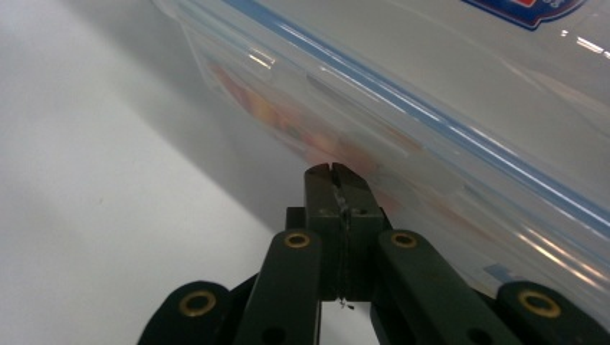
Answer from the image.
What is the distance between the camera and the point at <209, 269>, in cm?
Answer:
It's 13.1 cm away.
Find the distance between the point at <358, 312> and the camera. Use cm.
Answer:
The point at <358, 312> sits about 12.4 cm away.
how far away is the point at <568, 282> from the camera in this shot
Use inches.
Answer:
It's 4.7 in away.
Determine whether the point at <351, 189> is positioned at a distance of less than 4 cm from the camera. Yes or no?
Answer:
no
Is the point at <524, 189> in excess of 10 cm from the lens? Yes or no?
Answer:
yes
